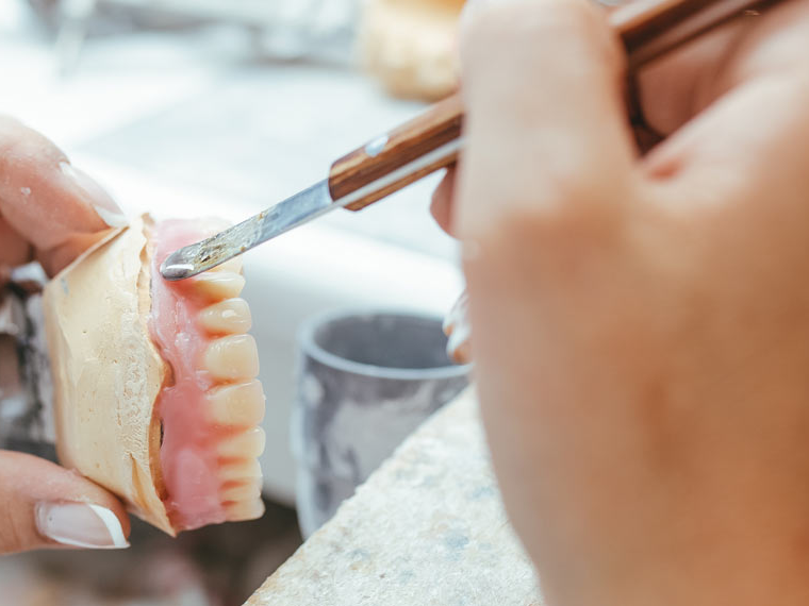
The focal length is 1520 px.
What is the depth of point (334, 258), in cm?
44.7
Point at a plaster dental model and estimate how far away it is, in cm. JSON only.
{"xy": [158, 381], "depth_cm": 29.8}
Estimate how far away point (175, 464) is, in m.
0.308
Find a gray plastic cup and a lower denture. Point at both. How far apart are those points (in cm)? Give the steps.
Gray plastic cup: at (362, 398), depth ≈ 37.6 cm
Lower denture: at (194, 397), depth ≈ 30.1 cm
Difference across the image ≈ 4.2 cm
Depth difference = 37.6 - 30.1 = 7.5 cm
Straight-line distance = sqrt(difference across the image^2 + depth difference^2) = sqrt(4.2^2 + 7.5^2) = 8.6 cm
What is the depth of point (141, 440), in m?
0.304
